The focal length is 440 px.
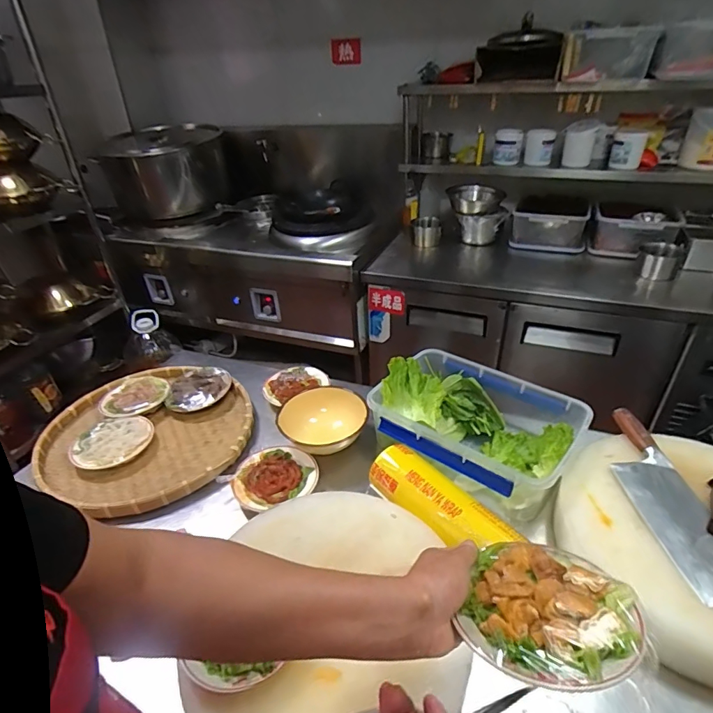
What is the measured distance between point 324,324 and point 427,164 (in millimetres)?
671

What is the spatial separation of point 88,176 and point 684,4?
1790 millimetres

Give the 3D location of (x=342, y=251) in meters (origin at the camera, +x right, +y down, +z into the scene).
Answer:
(-0.050, -0.364, 1.539)

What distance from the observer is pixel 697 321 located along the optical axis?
1.280m

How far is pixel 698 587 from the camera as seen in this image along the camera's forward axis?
549 millimetres

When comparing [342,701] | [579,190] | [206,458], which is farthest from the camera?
[579,190]

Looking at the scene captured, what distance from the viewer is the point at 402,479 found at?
0.694 meters

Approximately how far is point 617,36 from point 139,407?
4.841 feet

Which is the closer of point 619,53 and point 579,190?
point 619,53

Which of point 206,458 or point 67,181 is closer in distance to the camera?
point 206,458

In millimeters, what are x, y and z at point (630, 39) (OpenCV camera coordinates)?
(714, -827, 1158)

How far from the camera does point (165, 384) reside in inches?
36.13

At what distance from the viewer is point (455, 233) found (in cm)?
159.7

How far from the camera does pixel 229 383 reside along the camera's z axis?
0.929 m

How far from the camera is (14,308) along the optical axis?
1.245 meters

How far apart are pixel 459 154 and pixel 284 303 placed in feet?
2.685

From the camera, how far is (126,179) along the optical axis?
4.327 ft

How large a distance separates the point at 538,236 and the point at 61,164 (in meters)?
1.423

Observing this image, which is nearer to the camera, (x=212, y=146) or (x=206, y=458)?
(x=206, y=458)

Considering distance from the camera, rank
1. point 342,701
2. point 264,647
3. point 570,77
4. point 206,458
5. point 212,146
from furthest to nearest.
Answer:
point 212,146, point 570,77, point 206,458, point 342,701, point 264,647

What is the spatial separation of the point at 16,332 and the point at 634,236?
186.7 centimetres

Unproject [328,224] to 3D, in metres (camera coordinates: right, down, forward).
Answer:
(-0.092, -0.439, 1.475)

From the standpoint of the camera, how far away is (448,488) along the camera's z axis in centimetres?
67.5
